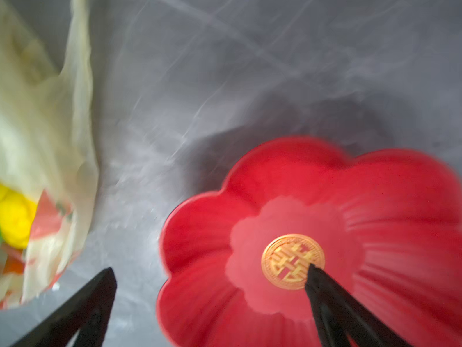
> Starting at the middle of the photo, does the path to the red flower-shaped plate at (369, 216) head away from or towards the left border?
Away from
> Which way should the yellow fruit at (14, 210) slide to reach the nearer side edge of the photo, right or left?
Left
